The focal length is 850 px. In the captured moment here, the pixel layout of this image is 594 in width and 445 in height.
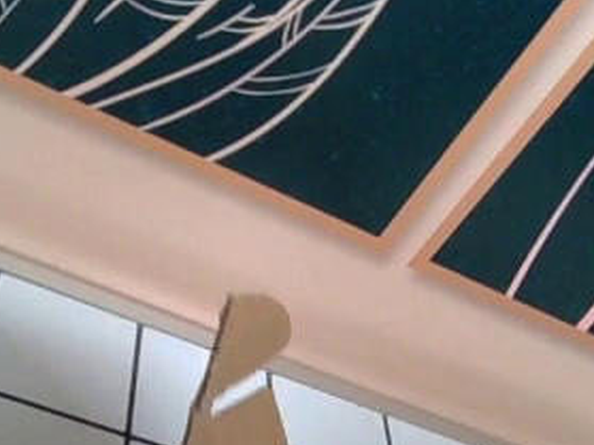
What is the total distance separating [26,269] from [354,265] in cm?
22.5

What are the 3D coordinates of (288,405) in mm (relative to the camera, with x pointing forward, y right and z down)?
(580, -6, 128)

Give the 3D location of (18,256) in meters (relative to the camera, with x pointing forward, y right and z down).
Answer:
(0.551, -0.186, 0.023)

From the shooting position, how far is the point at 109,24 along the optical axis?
490 mm

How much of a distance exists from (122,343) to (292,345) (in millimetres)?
149

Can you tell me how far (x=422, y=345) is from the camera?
0.648 m

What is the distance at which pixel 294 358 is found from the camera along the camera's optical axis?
2.082 feet

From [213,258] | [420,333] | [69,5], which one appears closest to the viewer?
[69,5]

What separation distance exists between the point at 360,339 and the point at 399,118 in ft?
0.610

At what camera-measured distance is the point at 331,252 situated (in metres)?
0.592

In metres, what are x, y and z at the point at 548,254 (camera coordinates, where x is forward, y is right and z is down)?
(0.608, 0.178, 0.024)

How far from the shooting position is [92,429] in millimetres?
473

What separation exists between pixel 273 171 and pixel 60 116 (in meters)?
0.139

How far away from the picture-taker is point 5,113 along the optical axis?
515mm

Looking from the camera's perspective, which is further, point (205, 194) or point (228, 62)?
point (205, 194)

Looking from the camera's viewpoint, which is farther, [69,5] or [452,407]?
[452,407]

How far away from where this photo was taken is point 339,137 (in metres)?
0.542

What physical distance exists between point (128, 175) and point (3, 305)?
115 millimetres

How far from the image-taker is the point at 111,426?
0.482 meters

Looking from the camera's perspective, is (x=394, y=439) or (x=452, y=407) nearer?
(x=394, y=439)

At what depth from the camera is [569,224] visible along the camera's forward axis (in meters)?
0.594

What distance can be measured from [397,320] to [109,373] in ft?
0.741

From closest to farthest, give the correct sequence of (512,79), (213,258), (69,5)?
1. (69,5)
2. (512,79)
3. (213,258)
